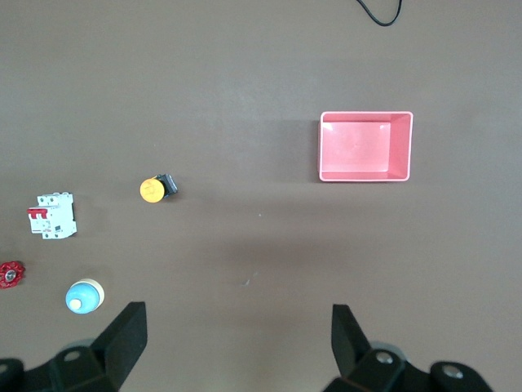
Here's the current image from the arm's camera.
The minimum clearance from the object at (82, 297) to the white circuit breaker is 9.5 centimeters.
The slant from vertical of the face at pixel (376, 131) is 89°.
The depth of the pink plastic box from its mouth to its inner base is 6.3 centimeters.
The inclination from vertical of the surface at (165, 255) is 90°.
